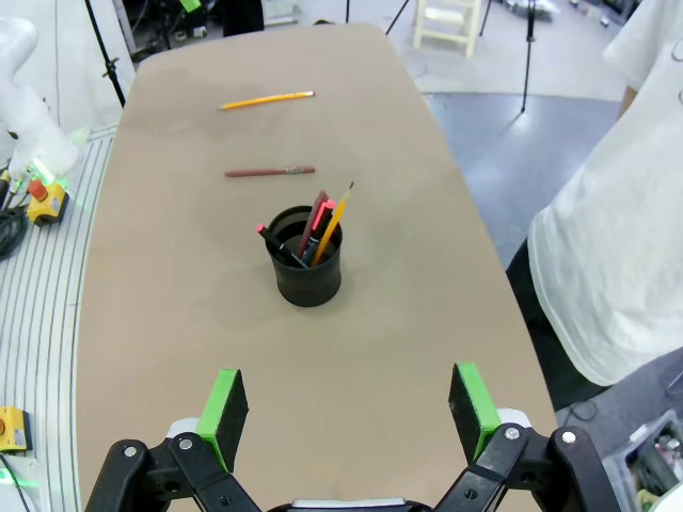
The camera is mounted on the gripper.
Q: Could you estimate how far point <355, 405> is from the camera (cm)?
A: 42.1 cm.
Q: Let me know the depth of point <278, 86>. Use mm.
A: 700 mm.
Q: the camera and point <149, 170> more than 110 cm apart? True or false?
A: False.
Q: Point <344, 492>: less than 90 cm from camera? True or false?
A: True.
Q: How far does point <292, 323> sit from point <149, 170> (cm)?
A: 37.8 cm.
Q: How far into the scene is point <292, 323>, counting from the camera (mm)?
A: 469 mm.
